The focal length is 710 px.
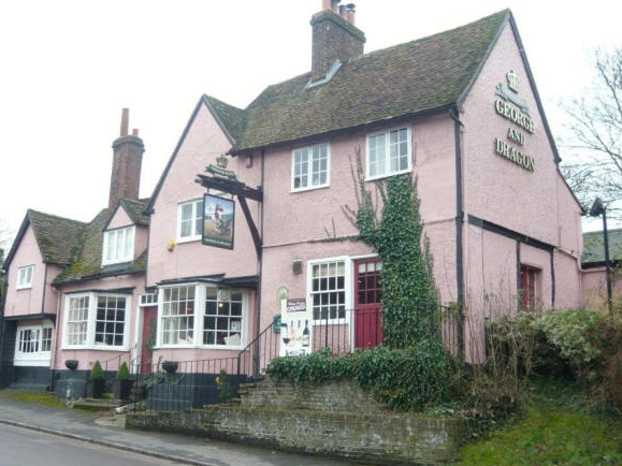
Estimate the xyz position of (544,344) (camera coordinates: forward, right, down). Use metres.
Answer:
(13.77, 4.51, 2.15)

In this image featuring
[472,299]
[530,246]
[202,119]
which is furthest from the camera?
[202,119]

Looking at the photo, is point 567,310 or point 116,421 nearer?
point 567,310

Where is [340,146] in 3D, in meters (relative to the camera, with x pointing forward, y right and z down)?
(17.45, 0.71, -2.13)

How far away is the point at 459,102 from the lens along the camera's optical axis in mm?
15676

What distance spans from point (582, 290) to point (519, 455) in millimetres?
10561

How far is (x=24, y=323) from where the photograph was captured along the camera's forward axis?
1131 inches

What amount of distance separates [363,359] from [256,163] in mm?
7297

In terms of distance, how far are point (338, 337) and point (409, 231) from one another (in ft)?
9.63

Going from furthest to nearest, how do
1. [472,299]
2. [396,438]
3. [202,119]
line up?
[202,119], [472,299], [396,438]

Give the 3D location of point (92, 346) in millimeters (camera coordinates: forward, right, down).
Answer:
(23468, -7193, 3736)

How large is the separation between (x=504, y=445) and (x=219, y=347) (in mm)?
9125

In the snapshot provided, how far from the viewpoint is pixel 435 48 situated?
18461mm

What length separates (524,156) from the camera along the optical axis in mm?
18406

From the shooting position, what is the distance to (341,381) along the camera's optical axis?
14.5 metres

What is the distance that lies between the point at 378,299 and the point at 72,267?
49.8 feet

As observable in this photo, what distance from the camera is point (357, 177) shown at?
55.4 ft

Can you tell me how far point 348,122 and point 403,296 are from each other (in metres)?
4.56

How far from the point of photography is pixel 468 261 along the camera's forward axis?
15.2 meters

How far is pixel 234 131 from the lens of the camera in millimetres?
20508

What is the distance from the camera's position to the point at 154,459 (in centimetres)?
1379

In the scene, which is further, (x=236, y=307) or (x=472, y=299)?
(x=236, y=307)

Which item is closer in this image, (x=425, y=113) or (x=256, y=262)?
(x=425, y=113)
